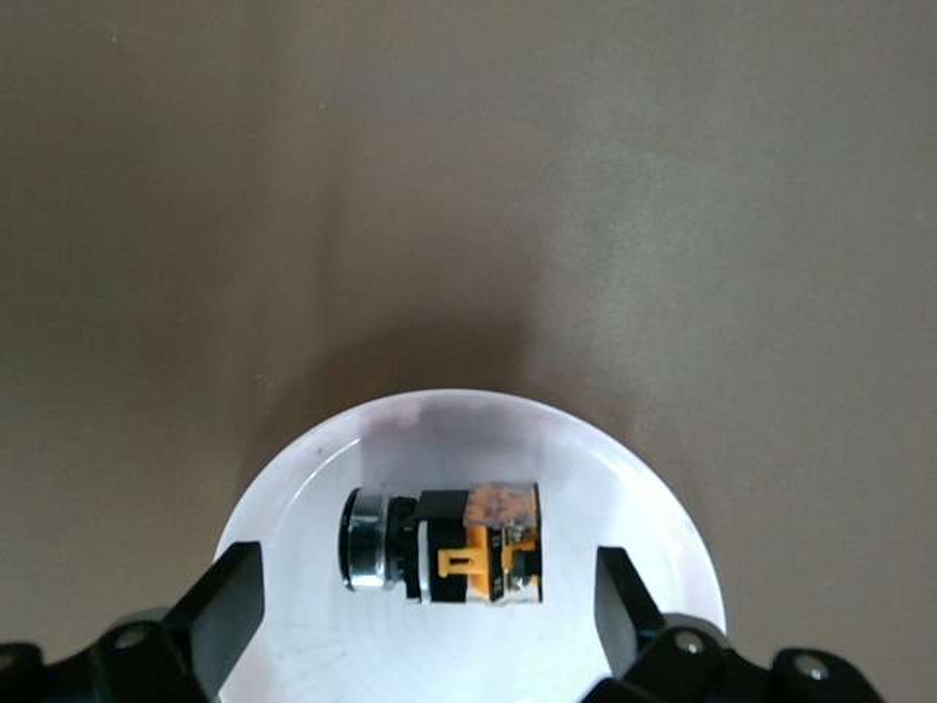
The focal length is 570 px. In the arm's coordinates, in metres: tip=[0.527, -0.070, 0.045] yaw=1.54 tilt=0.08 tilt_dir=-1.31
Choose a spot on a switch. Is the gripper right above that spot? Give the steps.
Switch: pixel (469, 545)
Spot straight below the gripper: (442, 530)
Error right in the picture ≈ 0.009 m
Error up in the picture ≈ -0.005 m
Picture right, in the arm's axes = (cos(yaw), sin(yaw)) = (cos(1.54), sin(1.54)) = (0.031, 1.000)
Picture up, in the arm's axes = (-sin(yaw), cos(yaw)) = (-1.000, 0.031)
Move = error right · picture right + error up · picture up = 0.009 · (0.031, 1.000) + (-0.005) · (-1.000, 0.031) = (0.005, 0.009) m
New position = tip + move = (0.527, -0.070) + (0.005, 0.009) = (0.532, -0.061) m
Distance to move = √(0.005² + 0.009²) = 0.010 m
Lined up (within 0.02 m)? 0.010 < 0.02, so yes
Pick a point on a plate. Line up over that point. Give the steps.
Plate: pixel (441, 431)
Spot straight below the gripper: (442, 530)
Error right in the picture ≈ -0.002 m
Error up in the picture ≈ 0.027 m
Picture right, in the arm's axes = (cos(yaw), sin(yaw)) = (cos(1.54), sin(1.54)) = (0.031, 1.000)
Picture up, in the arm's axes = (-sin(yaw), cos(yaw)) = (-1.000, 0.031)
Move = error right · picture right + error up · picture up = -0.002 · (0.031, 1.000) + 0.027 · (-1.000, 0.031) = (-0.027, -0.001) m
New position = tip + move = (0.527, -0.070) + (-0.027, -0.001) = (0.500, -0.071) m
Distance to move = √((-0.027)² + (-0.001)²) = 0.027 m
Lined up already (within 0.02 m)? 0.027 ≥ 0.02, so no
